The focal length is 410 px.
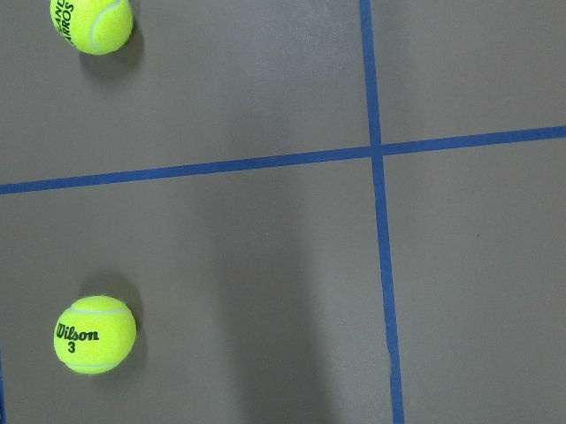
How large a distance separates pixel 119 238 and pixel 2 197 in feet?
0.451

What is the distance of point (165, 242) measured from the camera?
0.401 m

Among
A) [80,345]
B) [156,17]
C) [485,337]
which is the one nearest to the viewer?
[80,345]

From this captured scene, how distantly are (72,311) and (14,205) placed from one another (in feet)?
0.482

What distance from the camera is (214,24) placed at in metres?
0.394

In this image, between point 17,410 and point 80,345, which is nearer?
point 80,345

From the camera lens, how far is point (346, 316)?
1.245 feet

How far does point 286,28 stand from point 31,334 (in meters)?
0.401

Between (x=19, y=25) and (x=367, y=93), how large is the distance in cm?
36.4

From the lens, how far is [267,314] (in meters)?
0.389

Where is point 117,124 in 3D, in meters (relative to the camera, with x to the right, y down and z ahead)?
(-0.165, -0.086, 0.407)

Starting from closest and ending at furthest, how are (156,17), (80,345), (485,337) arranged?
(80,345), (485,337), (156,17)

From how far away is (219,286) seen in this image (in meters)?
0.394

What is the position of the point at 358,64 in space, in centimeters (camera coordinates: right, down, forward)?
(7.0, -13.5, 37.7)

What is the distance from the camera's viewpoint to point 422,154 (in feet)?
1.214

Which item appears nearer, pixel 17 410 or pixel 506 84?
pixel 506 84

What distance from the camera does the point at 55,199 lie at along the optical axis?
0.416 metres

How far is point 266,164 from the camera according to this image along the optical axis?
38.8 cm

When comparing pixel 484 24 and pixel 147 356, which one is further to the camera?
pixel 147 356

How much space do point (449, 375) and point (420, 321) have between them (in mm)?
55

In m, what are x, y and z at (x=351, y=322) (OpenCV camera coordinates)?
(0.063, 0.105, 0.379)

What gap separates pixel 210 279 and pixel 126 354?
0.099m

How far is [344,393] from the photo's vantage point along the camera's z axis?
0.380m
